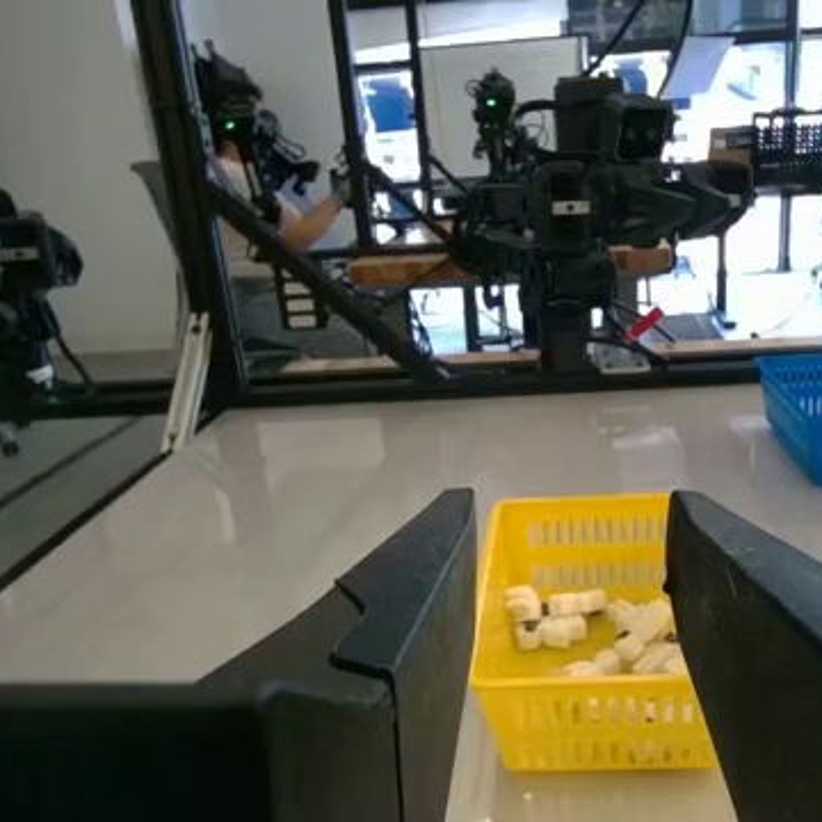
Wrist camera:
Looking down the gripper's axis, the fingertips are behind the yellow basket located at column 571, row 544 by 0.26 m.
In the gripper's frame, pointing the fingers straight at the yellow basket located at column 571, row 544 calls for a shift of 0.02 m right and 0.16 m down.
